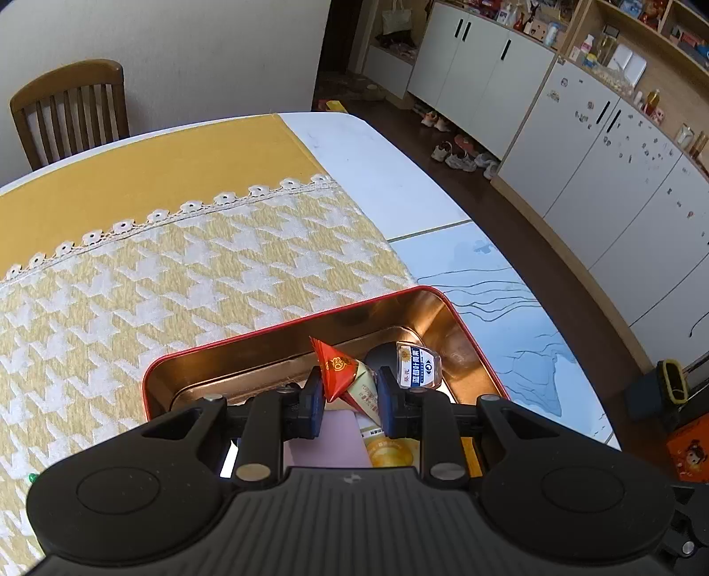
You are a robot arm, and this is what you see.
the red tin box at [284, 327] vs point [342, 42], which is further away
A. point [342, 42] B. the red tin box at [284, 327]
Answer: A
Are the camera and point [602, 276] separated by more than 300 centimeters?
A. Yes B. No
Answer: B
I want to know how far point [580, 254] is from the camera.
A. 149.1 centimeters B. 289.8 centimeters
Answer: A
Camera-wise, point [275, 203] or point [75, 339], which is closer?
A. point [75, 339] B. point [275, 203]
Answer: A
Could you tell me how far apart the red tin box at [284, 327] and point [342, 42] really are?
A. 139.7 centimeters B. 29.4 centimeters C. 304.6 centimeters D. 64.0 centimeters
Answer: C
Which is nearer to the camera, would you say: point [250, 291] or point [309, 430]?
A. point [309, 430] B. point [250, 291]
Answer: A
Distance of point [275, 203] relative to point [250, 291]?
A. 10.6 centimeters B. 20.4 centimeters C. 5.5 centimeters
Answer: A
